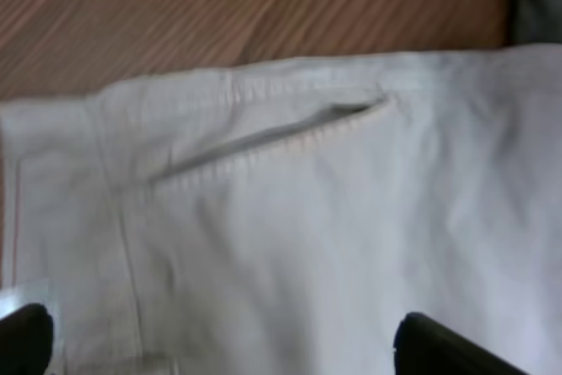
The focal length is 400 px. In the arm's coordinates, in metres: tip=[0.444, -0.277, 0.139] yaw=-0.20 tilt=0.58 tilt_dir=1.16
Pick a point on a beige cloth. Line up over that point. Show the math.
Beige cloth: pixel (240, 257)
Spot straight below the gripper: (193, 273)
Error right in the picture ≈ 0.024 m
Error up in the picture ≈ 0.010 m
Picture right, in the arm's axes = (cos(yaw), sin(yaw)) = (cos(-0.20), sin(-0.20)) = (0.980, -0.199)
Picture up, in the arm's axes = (-sin(yaw), cos(yaw)) = (0.199, 0.980)
Move = error right × picture right + error up × picture up = 0.024 × (0.980, -0.199) + 0.010 × (0.199, 0.980) = (0.026, 0.005) m
New position = tip + move = (0.444, -0.277) + (0.026, 0.005) = (0.470, -0.272) m
Distance to move = √(0.026² + 0.005²) = 0.026 m
Lined up before moving (within 0.02 m)? 0.026 ≥ 0.02, so no
